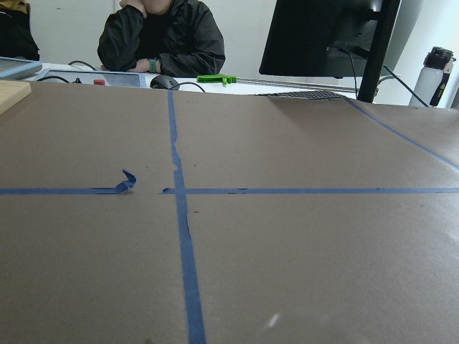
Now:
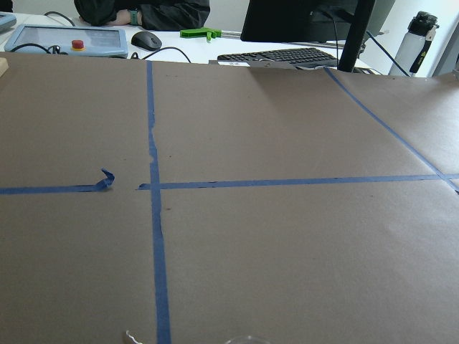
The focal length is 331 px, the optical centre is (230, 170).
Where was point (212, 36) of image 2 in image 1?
[228, 81]
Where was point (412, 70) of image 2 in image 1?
[432, 103]
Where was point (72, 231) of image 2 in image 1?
[88, 230]
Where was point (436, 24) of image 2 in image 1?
[452, 57]
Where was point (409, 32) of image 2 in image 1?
[426, 67]
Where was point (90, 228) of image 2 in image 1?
[108, 228]
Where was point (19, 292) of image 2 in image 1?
[20, 290]
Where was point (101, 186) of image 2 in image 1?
[121, 189]
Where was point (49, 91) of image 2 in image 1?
[70, 110]
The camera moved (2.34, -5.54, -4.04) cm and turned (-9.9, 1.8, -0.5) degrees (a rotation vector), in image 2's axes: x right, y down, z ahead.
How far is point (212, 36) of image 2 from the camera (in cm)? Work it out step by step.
Same point in image 1: (228, 81)
Lens distortion: small
Without the rotation = (228, 81) rotated by (9.9, -1.8, 0.5) degrees = (218, 16)
Parallax in y = 16 − 36 = -20 px
Pixels from centre = 16 − 170 = -154 px
Depth = (focal length × move down − pixels from centre × move ahead) ÷ parallax = (331 × (-5.54) − (-154) × (-4.04)) ÷ (-20) = (-1833.74 − 622.16) ÷ (-20) = -2455.9 ÷ (-20) = 122.8 cm
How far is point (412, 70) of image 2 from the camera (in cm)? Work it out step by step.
Same point in image 1: (432, 103)
Lens distortion: small
Without the rotation = (432, 103) rotated by (9.9, -1.8, 0.5) degrees = (429, 44)
Parallax in y = 44 − 70 = -26 px
Pixels from centre = 44 − 170 = -126 px
Depth = (focal length × move down − pixels from centre × move ahead) ÷ parallax = (331 × (-5.54) − (-126) × (-4.04)) ÷ (-26) = (-1833.74 − 509.04) ÷ (-26) = -2342.78 ÷ (-26) = 90.1 cm
